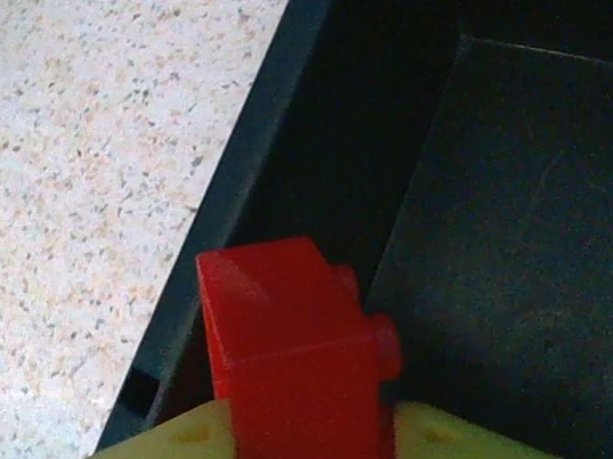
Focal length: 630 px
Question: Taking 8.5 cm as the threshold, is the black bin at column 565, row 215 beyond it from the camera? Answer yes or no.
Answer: Yes.

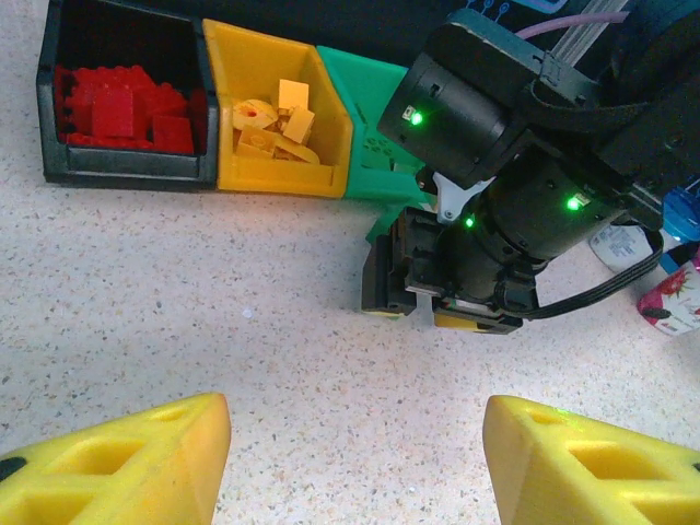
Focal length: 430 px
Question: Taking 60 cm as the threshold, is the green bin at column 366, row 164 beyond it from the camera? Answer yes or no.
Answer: No.

